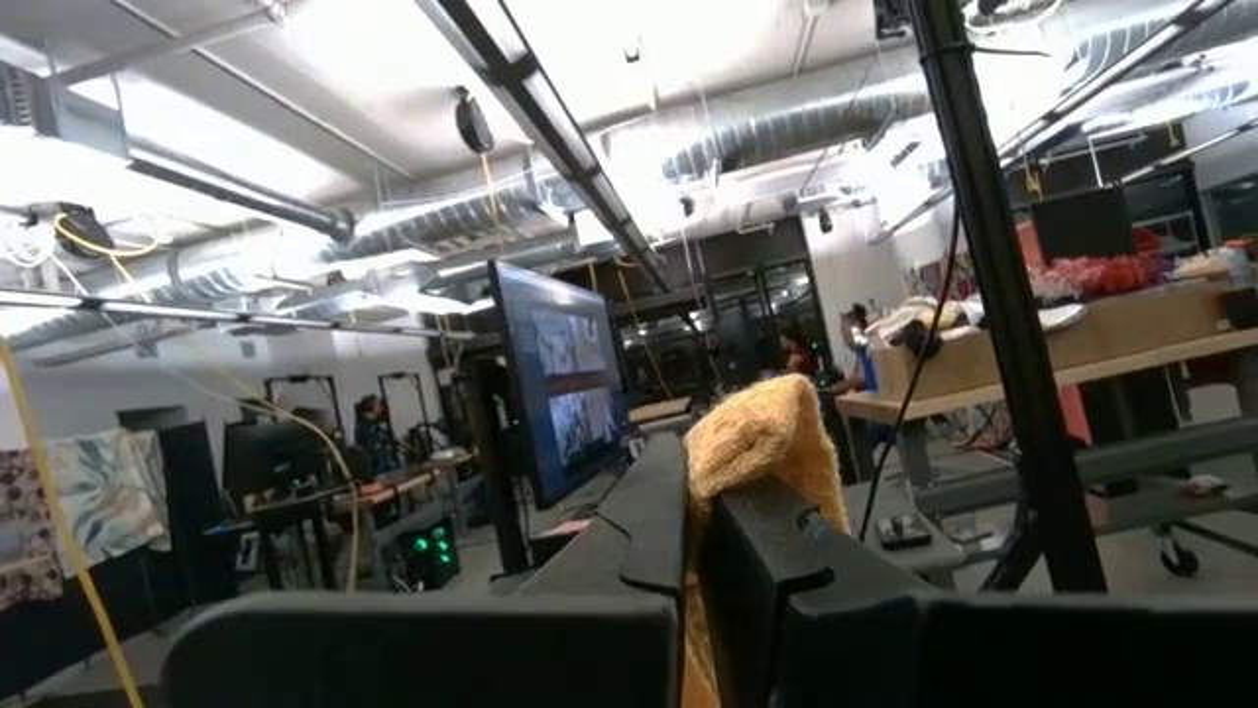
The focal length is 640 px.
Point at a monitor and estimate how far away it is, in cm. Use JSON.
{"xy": [561, 394], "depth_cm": 121.4}
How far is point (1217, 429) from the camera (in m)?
2.13
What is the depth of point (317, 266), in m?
4.77
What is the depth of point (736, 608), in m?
0.08
